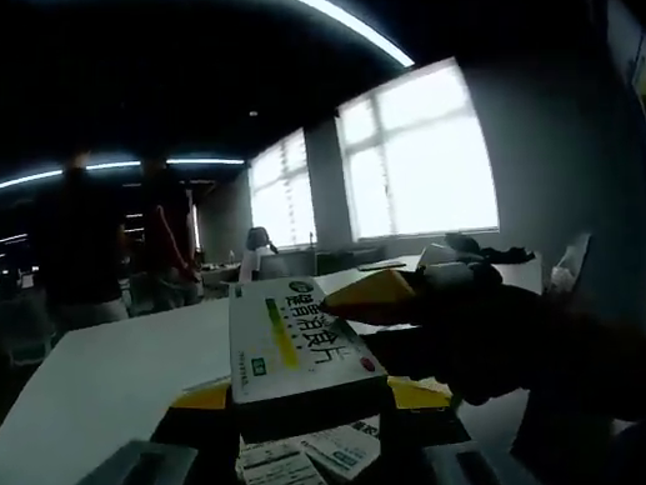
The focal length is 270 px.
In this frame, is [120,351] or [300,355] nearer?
[300,355]

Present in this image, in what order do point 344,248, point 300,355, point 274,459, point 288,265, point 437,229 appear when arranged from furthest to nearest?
point 344,248, point 437,229, point 288,265, point 274,459, point 300,355

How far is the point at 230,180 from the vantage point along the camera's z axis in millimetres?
5773

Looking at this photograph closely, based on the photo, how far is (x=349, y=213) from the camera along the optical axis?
133.65 inches

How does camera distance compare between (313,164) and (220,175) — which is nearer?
(313,164)

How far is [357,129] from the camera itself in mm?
3184

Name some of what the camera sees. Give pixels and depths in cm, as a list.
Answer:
- white table (106, 379): 33.8 cm

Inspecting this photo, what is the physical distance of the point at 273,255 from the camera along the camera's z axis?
88.64 inches

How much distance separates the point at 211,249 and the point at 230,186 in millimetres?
1503

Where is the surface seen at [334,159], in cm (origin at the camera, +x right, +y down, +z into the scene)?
(15.6, -113.8, 348.6)

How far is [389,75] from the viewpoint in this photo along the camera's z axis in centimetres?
263.3

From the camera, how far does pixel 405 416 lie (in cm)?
7.3

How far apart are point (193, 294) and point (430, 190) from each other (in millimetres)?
2388

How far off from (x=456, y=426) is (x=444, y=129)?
2835mm

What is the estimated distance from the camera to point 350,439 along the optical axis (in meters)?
0.187

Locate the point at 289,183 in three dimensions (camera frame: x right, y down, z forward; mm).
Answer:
(-559, -995, 4312)

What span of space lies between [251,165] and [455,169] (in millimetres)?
4070

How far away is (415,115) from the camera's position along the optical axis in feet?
8.320
